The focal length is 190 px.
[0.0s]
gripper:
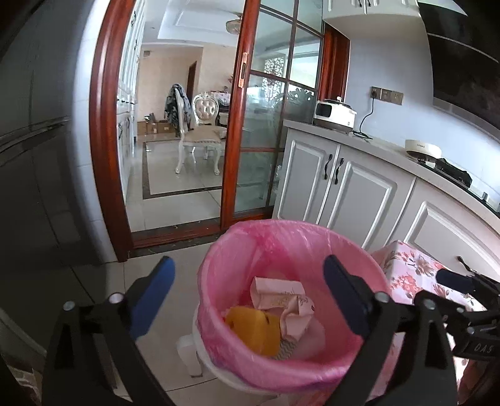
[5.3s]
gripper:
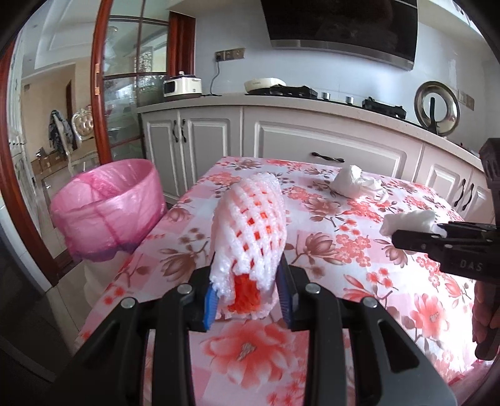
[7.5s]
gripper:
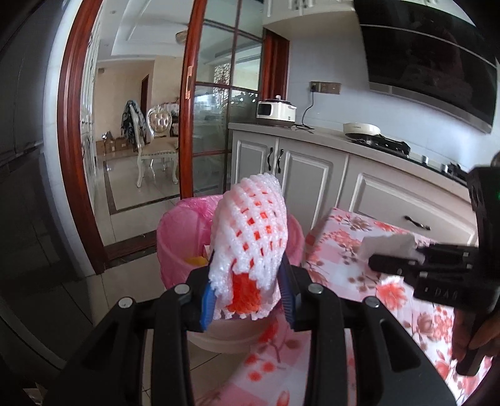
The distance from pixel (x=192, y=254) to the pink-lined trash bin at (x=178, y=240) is 6.1 centimeters.
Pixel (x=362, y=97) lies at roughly 99.4 centimeters from the camera.
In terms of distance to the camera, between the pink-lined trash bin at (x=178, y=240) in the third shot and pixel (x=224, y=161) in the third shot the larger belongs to pixel (x=224, y=161) in the third shot.
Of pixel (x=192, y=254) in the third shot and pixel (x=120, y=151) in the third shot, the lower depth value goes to pixel (x=192, y=254) in the third shot.
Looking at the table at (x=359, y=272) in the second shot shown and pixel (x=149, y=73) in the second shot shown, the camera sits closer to the table at (x=359, y=272) in the second shot shown.
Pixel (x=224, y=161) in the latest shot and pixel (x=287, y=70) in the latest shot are 97.3 centimeters apart.
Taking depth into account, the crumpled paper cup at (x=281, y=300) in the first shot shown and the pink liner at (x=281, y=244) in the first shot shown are 10.8 centimeters apart.
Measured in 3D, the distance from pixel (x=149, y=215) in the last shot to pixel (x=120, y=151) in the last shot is 375.3 centimeters.
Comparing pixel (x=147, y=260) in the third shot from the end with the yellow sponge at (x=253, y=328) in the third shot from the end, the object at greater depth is pixel (x=147, y=260) in the third shot from the end.
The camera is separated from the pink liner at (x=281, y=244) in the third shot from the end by 31.1 centimeters.
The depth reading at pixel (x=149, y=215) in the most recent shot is 162.5 centimeters.
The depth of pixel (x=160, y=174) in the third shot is 272.1 centimeters.
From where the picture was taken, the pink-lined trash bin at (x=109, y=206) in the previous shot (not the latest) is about 22.2 centimeters away.
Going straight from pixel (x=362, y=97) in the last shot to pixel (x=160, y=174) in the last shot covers 276.5 centimeters.
